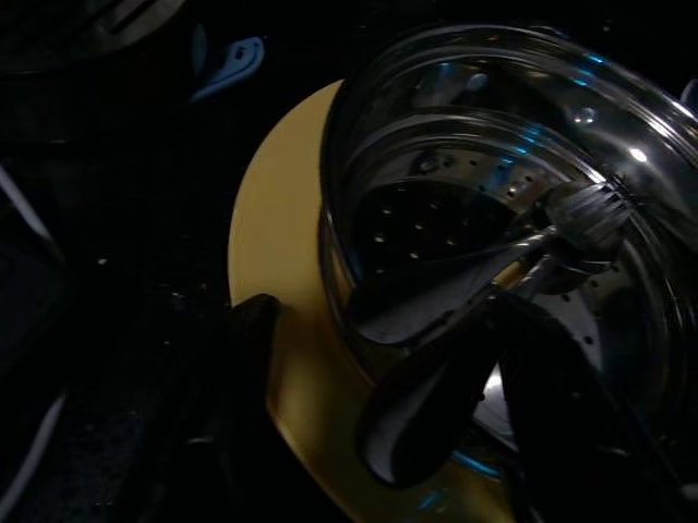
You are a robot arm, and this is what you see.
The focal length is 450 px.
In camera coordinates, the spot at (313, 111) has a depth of 0.183 meters.
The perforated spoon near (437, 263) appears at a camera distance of 0.128 meters.
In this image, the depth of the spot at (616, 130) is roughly 0.180 meters.
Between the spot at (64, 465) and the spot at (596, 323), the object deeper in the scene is the spot at (596, 323).
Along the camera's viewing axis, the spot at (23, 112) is 0.162 meters out.
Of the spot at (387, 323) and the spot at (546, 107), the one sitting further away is the spot at (546, 107).
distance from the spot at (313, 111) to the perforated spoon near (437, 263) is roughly 0.092 meters
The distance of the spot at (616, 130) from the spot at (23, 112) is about 0.228 meters.
